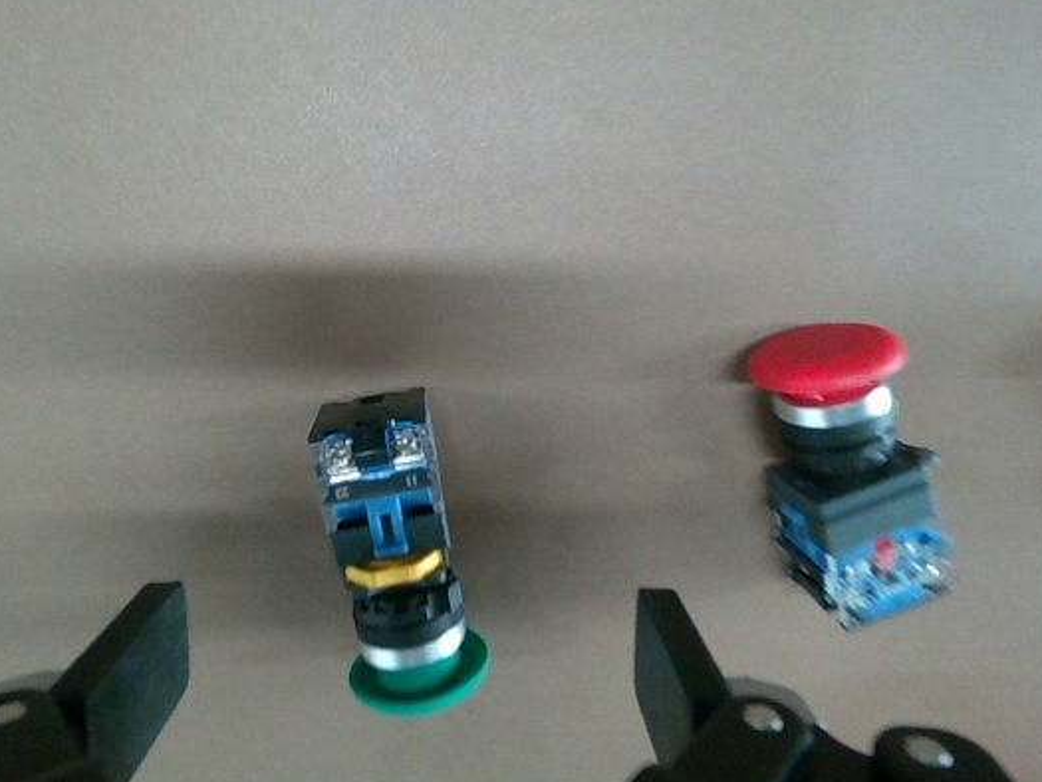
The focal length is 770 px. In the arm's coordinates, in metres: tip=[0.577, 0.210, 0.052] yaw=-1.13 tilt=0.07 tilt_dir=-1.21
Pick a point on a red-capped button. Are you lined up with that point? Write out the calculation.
Red-capped button: pixel (842, 475)
Going straight down, the gripper lands at: (417, 567)
Offset right in the image ≈ 0.116 m
Offset up in the image ≈ 0.013 m
Image right, in the arm's axes = (cos(yaw), sin(yaw)) = (cos(-1.13), sin(-1.13)) = (0.427, -0.904)
Image up, in the arm's axes = (-sin(yaw), cos(yaw)) = (0.904, 0.427)
Move = offset right × image right + offset up × image up = 0.116 × (0.427, -0.904) + 0.013 × (0.904, 0.427) = (0.061, -0.099) m
Goal = tip + move = (0.577, 0.210) + (0.061, -0.099) = (0.638, 0.111) m
Distance to move = √(0.061² + (-0.099)²) = 0.116 m
Lined up (within 0.02 m)? 0.116 ≥ 0.02, so no
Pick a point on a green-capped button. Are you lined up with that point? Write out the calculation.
Green-capped button: pixel (395, 556)
Going straight down, the gripper lands at: (417, 567)
Offset right in the image ≈ -0.005 m
Offset up in the image ≈ 0.002 m
Image right, in the arm's axes = (cos(yaw), sin(yaw)) = (cos(-1.13), sin(-1.13)) = (0.427, -0.904)
Image up, in the arm's axes = (-sin(yaw), cos(yaw)) = (0.904, 0.427)
Move = offset right × image right + offset up × image up = -0.005 × (0.427, -0.904) + 0.002 × (0.904, 0.427) = (0.000, 0.005) m
Goal = tip + move = (0.577, 0.210) + (0.000, 0.005) = (0.577, 0.215) m
Distance to move = √(0.000² + 0.005²) = 0.005 m
Lined up (within 0.02 m)? 0.005 < 0.02, so yes
